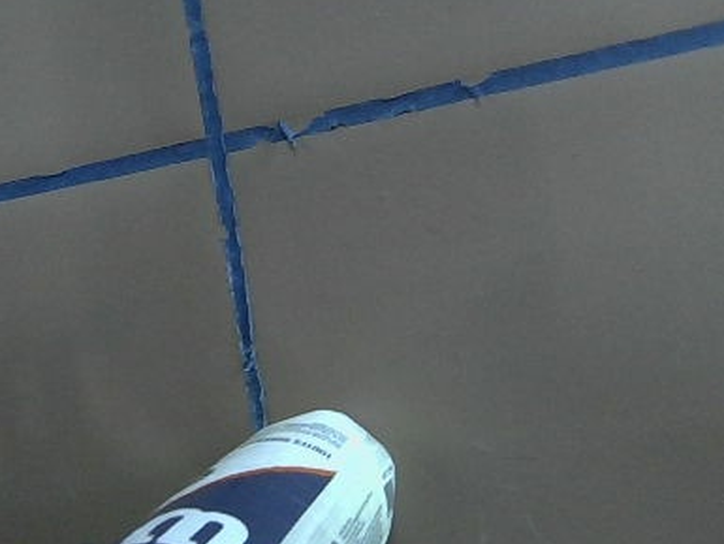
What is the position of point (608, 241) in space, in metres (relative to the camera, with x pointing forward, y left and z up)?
(0.393, -0.108, 0.013)

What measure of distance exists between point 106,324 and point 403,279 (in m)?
0.159

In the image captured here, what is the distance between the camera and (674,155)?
0.386 meters

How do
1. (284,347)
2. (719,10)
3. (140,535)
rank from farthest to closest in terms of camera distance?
(284,347), (719,10), (140,535)

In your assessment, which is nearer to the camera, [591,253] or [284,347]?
[591,253]

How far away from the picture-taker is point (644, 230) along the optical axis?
0.390 meters

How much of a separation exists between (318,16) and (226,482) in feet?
0.751

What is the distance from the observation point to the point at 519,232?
0.401 m

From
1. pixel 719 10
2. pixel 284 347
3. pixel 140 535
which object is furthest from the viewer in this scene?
pixel 284 347

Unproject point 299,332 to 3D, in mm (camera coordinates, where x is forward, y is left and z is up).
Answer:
(424, 30, -29)

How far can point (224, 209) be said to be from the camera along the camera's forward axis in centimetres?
43.1

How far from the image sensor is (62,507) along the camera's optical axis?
45.5 cm

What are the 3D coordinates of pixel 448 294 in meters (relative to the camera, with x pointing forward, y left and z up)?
(0.408, -0.040, -0.010)

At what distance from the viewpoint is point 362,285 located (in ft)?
1.367

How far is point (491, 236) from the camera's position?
0.403 meters

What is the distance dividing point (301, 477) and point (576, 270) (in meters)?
0.158

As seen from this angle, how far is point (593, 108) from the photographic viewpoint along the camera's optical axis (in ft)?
1.289

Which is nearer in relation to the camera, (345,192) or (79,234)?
(345,192)

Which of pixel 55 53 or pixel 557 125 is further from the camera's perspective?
pixel 55 53

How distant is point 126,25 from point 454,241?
203mm

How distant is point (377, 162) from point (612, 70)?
4.38 inches

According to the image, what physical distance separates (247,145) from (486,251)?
0.419 ft

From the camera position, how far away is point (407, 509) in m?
0.414
